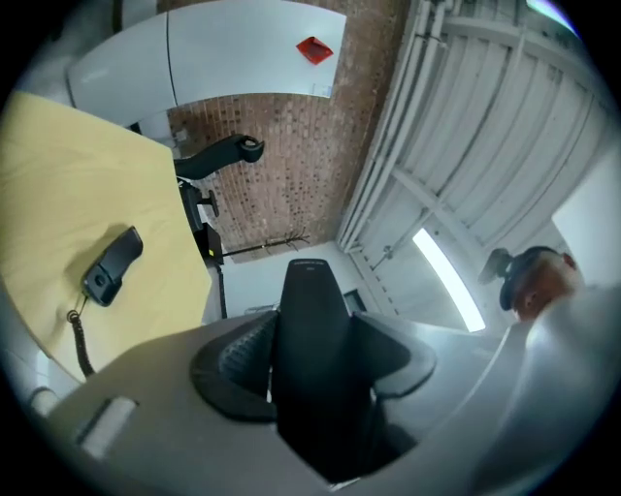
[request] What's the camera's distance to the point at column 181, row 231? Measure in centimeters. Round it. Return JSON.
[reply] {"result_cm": 44}
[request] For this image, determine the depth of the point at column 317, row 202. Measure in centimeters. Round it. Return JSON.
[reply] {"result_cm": 215}
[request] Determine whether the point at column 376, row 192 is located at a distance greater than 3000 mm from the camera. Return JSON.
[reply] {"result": false}
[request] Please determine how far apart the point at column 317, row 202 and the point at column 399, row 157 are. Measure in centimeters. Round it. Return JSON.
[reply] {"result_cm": 130}
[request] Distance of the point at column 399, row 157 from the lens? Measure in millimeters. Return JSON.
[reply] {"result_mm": 1572}
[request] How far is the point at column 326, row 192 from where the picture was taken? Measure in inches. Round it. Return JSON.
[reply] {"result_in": 80}
